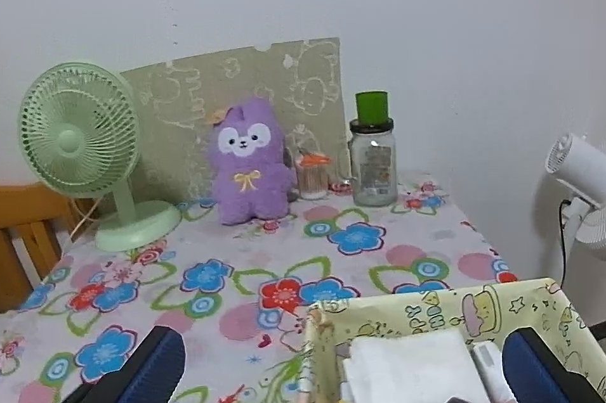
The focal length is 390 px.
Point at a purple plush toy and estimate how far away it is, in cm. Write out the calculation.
Location: (252, 182)
Edges: (211, 165), (282, 155)
Span in the image = sqrt((282 - 211)^2 + (165 - 155)^2) = 72 px
Physical span ≈ 12.5 cm
Distance = focal length * physical span / span in the image = 390 * 12.5 / 72 = 67.7 cm
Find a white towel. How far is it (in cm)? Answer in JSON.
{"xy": [400, 379], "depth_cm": 22.8}
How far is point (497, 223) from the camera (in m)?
0.873
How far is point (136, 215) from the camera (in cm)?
65.2
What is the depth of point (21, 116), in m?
0.430
